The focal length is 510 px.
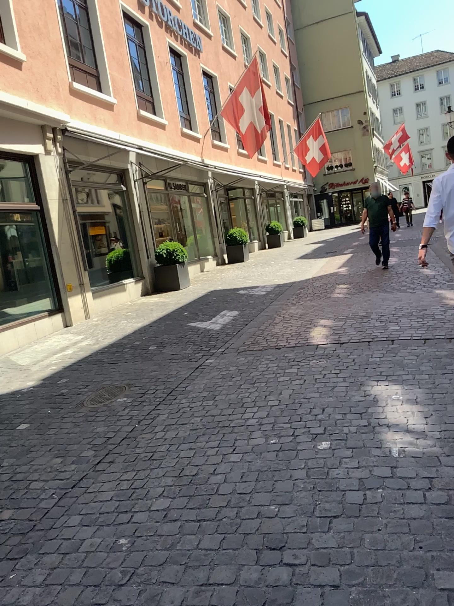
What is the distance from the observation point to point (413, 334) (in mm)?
4910

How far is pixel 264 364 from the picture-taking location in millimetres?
4629

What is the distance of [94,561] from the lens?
2.14 metres

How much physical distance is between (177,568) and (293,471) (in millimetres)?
821

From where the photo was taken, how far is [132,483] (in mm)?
2771

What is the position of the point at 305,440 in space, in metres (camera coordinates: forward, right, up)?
(2.92, 0.45, -0.80)

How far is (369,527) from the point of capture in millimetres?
2047

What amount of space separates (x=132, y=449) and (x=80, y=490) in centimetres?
48

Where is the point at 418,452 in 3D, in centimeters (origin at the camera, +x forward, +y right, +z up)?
(261, 98, -78)

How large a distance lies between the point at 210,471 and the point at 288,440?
51 centimetres

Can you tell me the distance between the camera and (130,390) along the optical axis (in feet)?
14.6

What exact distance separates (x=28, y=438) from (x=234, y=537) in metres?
2.17

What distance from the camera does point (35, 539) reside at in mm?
2398

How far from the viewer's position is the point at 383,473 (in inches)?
96.0

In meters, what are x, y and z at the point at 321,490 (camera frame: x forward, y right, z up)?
(2.37, 0.44, -0.88)

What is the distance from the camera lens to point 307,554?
6.36 feet
